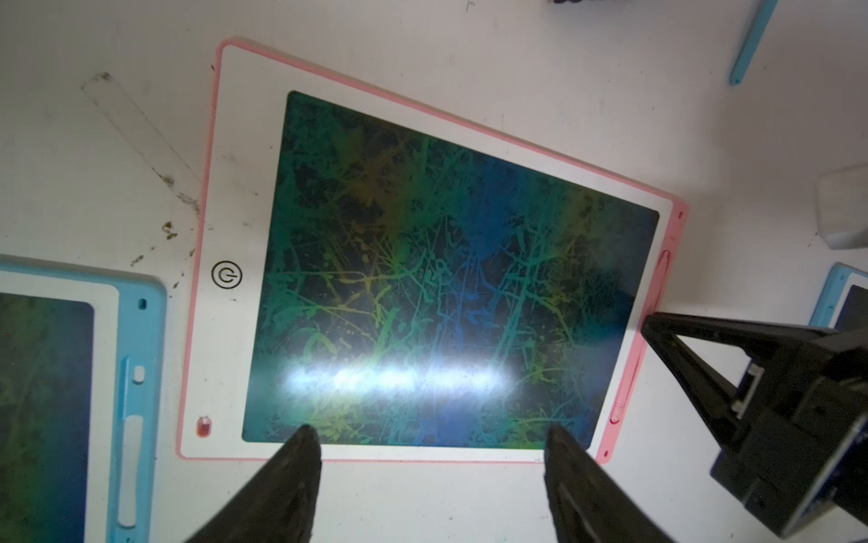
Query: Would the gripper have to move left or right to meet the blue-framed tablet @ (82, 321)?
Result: Left
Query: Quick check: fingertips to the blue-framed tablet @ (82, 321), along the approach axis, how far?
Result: 1.9 inches
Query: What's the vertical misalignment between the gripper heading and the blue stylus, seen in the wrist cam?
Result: Up 4.6 inches
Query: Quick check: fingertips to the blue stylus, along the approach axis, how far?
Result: 7.1 inches
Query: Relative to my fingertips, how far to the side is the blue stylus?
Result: Right 8.3 inches
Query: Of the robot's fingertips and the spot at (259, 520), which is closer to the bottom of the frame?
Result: The spot at (259, 520)
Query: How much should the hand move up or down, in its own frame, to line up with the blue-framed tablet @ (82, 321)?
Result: Up 0.3 inches
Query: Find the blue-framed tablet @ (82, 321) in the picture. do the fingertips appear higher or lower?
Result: Lower
